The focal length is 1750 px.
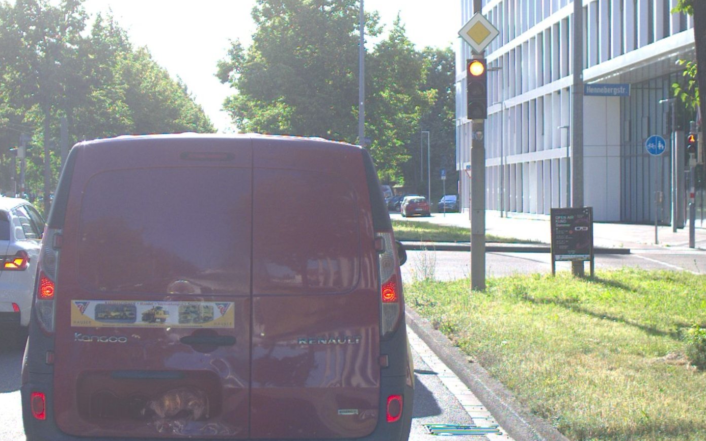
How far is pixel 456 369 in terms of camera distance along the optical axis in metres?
15.4

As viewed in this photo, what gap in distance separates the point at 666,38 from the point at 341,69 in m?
12.7

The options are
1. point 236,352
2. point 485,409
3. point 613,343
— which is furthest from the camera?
point 613,343

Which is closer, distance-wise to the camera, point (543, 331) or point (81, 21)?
point (543, 331)

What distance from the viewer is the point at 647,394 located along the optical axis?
12.0m

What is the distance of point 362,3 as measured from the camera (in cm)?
6786

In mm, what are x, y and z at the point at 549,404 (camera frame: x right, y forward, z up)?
(1283, 11455, -1191)

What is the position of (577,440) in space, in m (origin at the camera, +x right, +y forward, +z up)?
(1.32, 10.28, -1.28)

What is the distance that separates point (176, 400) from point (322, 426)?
639 millimetres

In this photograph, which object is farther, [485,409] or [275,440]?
[485,409]

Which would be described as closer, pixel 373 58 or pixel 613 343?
pixel 613 343

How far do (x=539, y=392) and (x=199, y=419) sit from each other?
16.8 feet

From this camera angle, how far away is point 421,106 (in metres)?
68.3

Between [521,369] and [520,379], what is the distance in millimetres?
703

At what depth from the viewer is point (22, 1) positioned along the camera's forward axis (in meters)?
68.9

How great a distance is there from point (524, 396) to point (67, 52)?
5784 cm

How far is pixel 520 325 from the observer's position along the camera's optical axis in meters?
17.8

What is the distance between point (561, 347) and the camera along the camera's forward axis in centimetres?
1535

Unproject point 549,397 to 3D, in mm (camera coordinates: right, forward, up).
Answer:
(1342, 11983, -1201)

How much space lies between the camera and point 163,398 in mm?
7482

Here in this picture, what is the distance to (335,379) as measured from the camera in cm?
750

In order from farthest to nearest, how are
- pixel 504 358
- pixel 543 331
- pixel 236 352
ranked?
pixel 543 331
pixel 504 358
pixel 236 352

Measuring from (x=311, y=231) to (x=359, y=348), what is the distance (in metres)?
0.54
